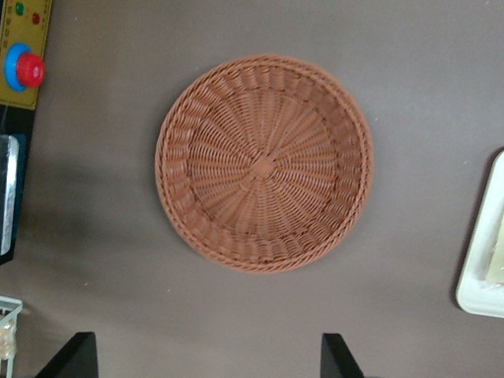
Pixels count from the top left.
### State the distance between the gripper fingertips and the basket @ (264, 156). Tell me briefly.
approx 16.3 inches

